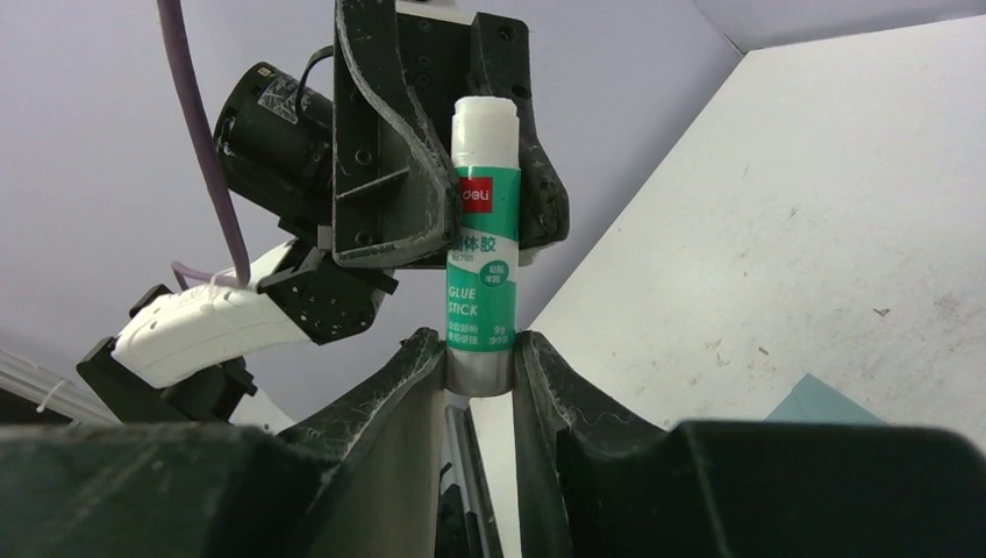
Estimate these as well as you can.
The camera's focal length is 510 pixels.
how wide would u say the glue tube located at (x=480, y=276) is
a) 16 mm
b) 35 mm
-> a) 16 mm
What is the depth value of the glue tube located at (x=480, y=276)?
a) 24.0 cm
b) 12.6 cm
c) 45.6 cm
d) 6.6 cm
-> b) 12.6 cm
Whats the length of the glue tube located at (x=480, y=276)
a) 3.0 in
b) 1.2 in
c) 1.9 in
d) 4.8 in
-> a) 3.0 in
